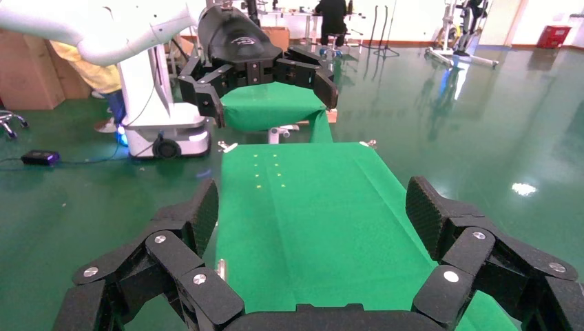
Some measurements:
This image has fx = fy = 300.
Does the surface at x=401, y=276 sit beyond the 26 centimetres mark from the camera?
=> Yes.
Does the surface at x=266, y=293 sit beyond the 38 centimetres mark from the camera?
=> Yes.
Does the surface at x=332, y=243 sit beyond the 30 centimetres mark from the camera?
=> Yes.
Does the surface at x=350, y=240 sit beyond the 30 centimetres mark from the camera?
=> Yes.
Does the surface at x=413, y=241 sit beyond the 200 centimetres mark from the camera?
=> No.
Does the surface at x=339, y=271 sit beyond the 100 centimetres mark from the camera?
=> No.
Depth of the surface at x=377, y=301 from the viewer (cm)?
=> Approximately 57.3 centimetres.
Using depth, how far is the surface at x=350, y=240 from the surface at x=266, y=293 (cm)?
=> Approximately 22.8 centimetres.
